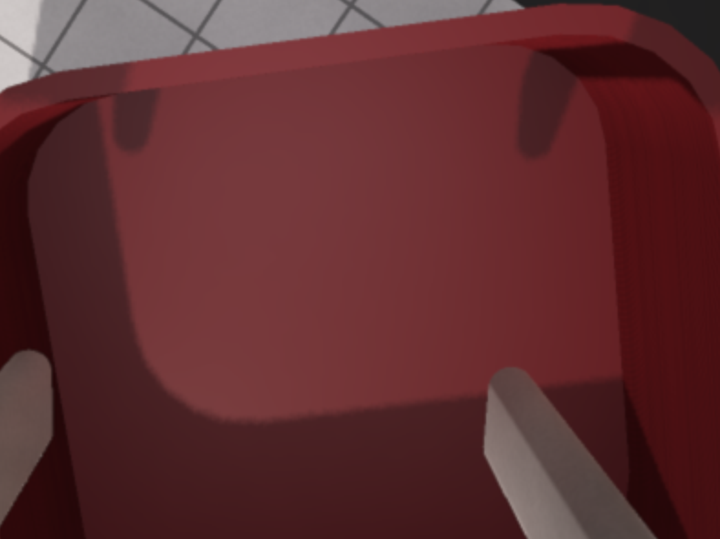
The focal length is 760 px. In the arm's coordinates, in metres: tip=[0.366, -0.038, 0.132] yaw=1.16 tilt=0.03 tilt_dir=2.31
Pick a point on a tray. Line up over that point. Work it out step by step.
Tray: pixel (351, 309)
Going straight down, the gripper lands at: (268, 331)
Error right in the picture: about 0.017 m
Error up in the picture: about 0.005 m
Picture right, in the arm's axes = (cos(yaw), sin(yaw)) = (cos(1.16), sin(1.16)) = (0.399, 0.917)
Picture up, in the arm's axes = (-sin(yaw), cos(yaw)) = (-0.917, 0.399)
Move = error right * picture right + error up * picture up = 0.017 * (0.399, 0.917) + 0.005 * (-0.917, 0.399) = (0.002, 0.018) m
Target = tip + move = (0.366, -0.038) + (0.002, 0.018) = (0.368, -0.020) m
Distance to move = sqrt(0.002^2 + 0.018^2) = 0.018 m
Lined up already (within 0.02 m)? 0.018 < 0.02, so yes
